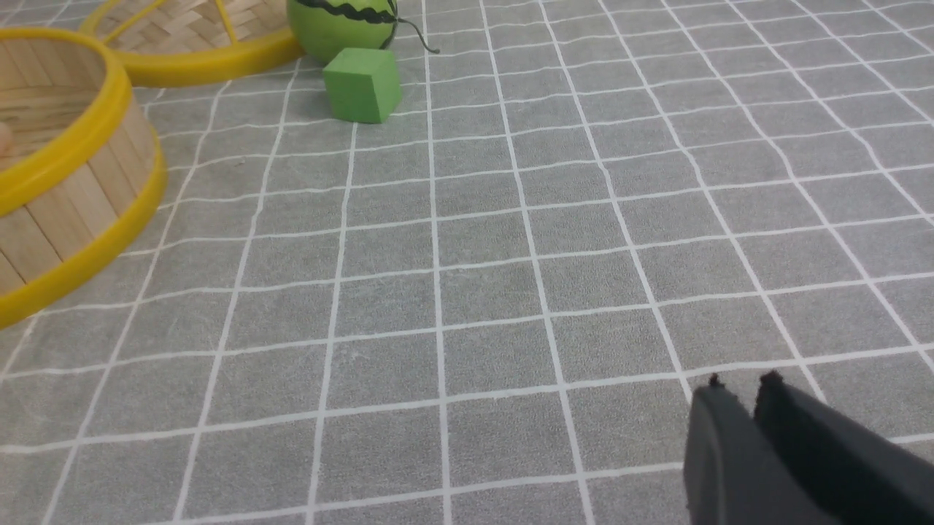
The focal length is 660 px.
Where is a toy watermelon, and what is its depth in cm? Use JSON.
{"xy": [343, 24], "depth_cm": 45.5}
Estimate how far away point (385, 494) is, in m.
0.240
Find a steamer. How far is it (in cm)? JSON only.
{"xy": [81, 183], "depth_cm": 32.5}
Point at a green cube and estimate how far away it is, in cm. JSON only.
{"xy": [363, 84], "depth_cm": 41.6}
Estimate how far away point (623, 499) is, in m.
0.233
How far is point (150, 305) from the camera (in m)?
0.322
